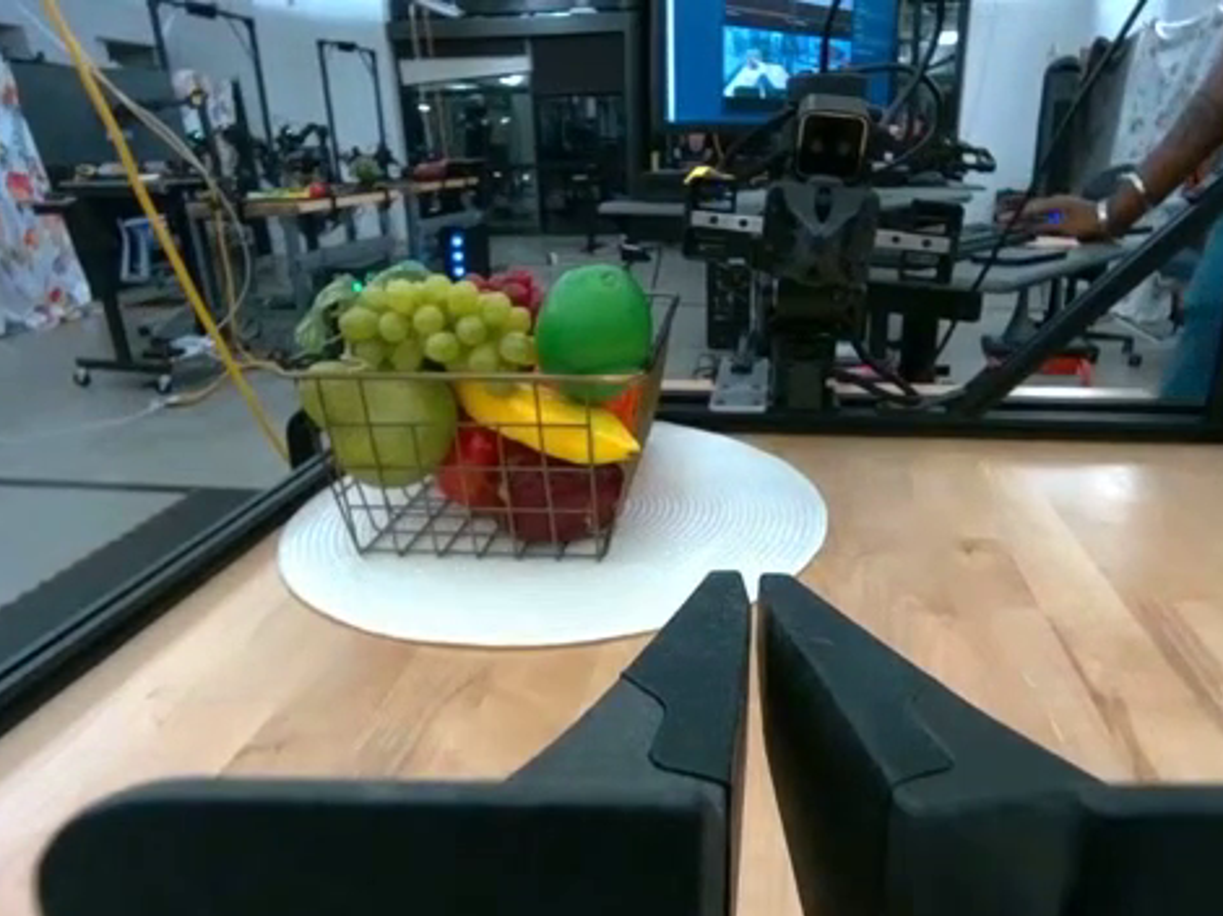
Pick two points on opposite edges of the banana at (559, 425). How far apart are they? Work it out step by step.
Actual span ≈ 11.6 cm
Opposite edges: (456, 385), (632, 454)
Apparent span = sqrt((632 - 456)^2 + (454 - 385)^2) = 189 px
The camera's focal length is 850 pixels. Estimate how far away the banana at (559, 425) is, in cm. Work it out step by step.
Depth = focal length * actual span / apparent span = 850 * 11.6 / 189 = 52.2 cm
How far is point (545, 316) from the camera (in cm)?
46.7
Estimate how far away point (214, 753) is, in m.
0.359
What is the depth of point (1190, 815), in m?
0.034
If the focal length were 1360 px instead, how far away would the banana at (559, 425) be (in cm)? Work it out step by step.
Depth = focal length * actual span / apparent span = 1360 * 11.6 / 189 = 83.5 cm
